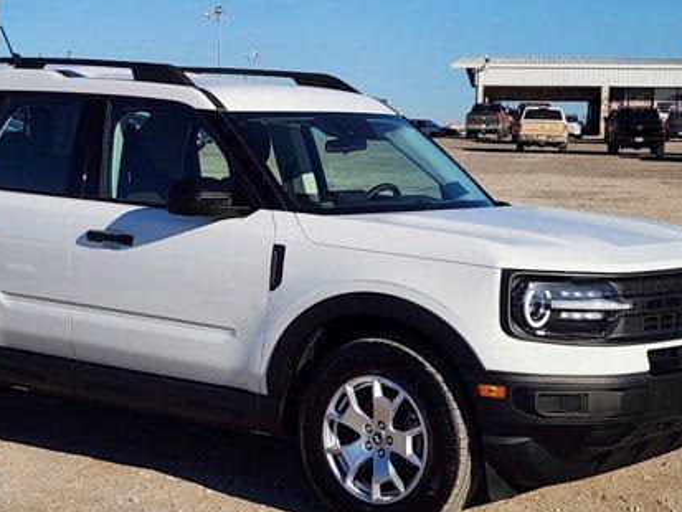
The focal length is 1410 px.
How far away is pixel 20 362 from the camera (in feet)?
21.7

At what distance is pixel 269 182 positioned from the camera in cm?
599

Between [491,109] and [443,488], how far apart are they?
60.6 meters

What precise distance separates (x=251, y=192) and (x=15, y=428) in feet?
7.36

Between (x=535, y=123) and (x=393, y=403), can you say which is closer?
(x=393, y=403)

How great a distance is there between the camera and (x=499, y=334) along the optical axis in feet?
17.2

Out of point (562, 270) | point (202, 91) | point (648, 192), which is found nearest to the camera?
point (562, 270)

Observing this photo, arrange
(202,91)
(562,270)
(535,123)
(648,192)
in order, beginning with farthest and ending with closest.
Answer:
(535,123), (648,192), (202,91), (562,270)

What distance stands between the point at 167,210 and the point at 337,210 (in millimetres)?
748

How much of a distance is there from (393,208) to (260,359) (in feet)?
2.99

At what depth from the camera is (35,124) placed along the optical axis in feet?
22.2

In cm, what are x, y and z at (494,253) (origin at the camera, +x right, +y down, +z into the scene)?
(58, -1, 530)

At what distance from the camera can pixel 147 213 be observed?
619 centimetres

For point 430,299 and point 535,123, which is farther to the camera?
point 535,123

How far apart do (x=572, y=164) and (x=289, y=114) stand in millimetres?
35399

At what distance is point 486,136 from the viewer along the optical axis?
6515 cm

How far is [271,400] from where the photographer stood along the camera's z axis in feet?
19.2

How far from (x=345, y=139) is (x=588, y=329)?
1817mm

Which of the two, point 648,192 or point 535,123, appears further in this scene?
point 535,123

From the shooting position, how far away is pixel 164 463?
6640mm

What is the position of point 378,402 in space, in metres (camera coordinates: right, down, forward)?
(0.15, 0.57, 5.52)

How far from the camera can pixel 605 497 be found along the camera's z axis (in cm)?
613

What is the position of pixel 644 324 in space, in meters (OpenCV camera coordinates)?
(1.16, 0.26, 5.40)
